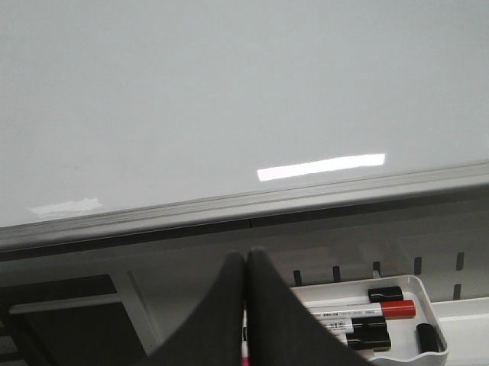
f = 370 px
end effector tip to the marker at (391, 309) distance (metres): 0.293
